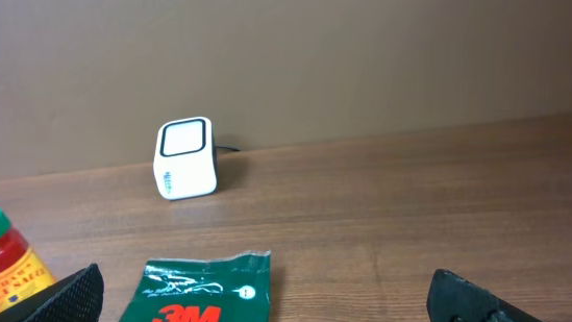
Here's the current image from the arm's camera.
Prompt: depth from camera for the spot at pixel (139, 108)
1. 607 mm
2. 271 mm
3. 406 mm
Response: 1. 607 mm

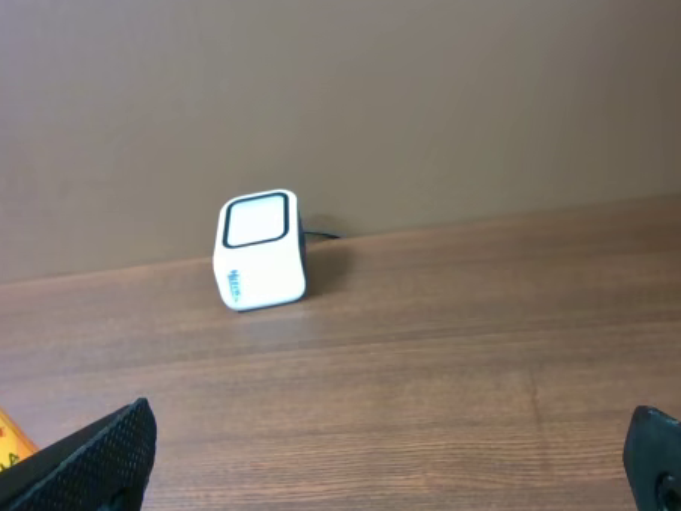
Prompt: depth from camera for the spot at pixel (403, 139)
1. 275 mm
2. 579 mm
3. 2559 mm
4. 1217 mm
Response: 2. 579 mm

